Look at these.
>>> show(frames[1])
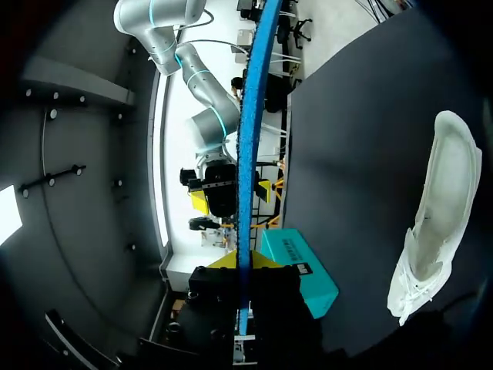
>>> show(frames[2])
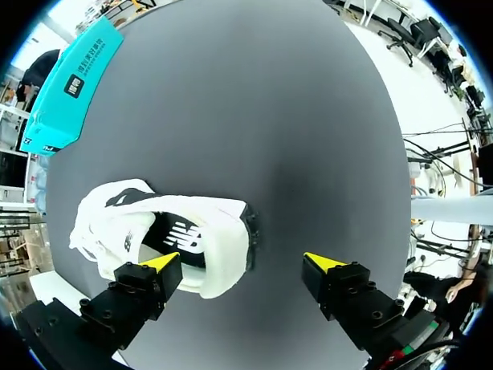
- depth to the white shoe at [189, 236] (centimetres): 16.2
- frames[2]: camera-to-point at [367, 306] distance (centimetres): 4.1
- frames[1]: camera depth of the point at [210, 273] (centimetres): 7.9
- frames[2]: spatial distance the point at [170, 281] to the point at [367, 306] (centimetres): 10.4
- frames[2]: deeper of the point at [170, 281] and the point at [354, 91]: point at [354, 91]
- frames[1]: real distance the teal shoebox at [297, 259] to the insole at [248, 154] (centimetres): 52.2
